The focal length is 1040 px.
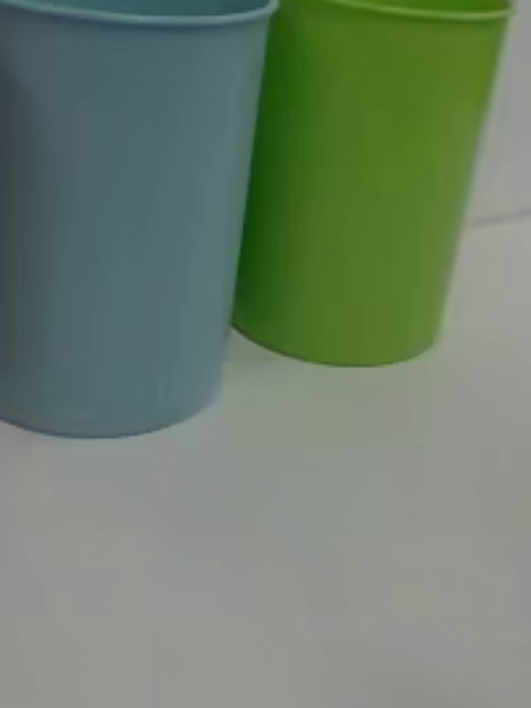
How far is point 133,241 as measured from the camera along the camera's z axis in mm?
500

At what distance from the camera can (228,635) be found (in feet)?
1.458

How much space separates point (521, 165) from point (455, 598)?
491 mm

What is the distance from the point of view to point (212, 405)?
1.943 feet

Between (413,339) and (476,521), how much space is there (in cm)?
15.8

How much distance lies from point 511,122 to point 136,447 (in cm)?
45.6

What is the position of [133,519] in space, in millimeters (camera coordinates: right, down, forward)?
(-61, 77, 503)

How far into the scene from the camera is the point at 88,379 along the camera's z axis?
53.4 centimetres

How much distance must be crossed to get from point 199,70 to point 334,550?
232 millimetres

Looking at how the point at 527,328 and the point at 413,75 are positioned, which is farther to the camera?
the point at 527,328

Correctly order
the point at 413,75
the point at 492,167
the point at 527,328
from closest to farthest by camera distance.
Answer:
the point at 413,75 → the point at 527,328 → the point at 492,167

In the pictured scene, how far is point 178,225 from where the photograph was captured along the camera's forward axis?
0.506 m

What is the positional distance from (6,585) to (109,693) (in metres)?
0.076

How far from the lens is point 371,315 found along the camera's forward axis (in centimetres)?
62.8

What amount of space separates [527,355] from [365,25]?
0.259m

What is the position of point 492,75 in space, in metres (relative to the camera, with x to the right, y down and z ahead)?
(0.134, -0.165, 0.595)

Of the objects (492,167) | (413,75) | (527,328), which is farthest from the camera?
(492,167)

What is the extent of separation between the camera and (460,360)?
666 mm

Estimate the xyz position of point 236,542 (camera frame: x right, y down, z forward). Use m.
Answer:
(-0.013, 0.088, 0.497)

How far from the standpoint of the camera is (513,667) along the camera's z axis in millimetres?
441

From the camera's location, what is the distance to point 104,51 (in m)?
0.445
